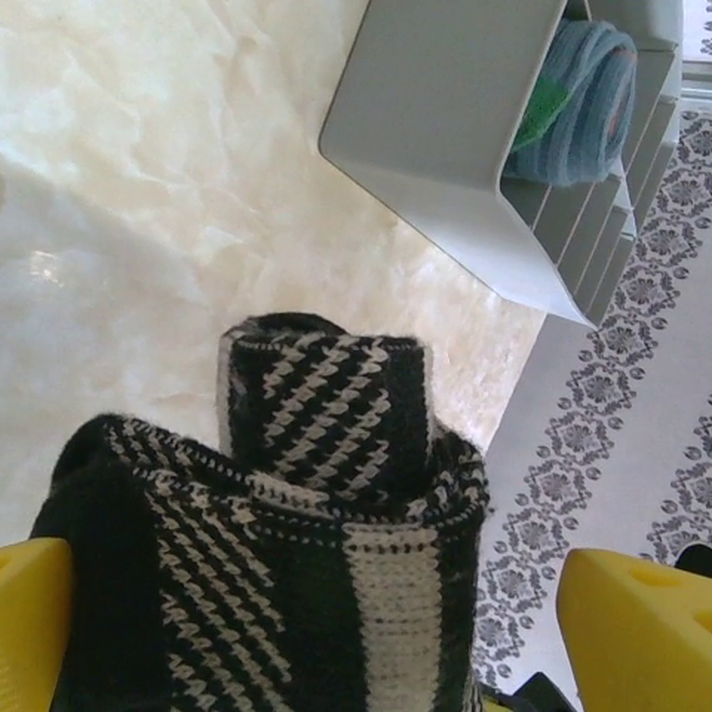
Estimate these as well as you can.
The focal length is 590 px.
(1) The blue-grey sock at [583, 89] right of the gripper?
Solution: yes
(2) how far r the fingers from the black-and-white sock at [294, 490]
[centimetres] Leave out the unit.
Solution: 2.5
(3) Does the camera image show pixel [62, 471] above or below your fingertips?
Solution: above
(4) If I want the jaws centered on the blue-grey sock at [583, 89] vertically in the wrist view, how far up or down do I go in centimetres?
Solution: 6.8 up
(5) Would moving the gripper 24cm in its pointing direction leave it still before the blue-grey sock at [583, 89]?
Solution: no
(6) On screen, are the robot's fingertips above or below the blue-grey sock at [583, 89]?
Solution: below
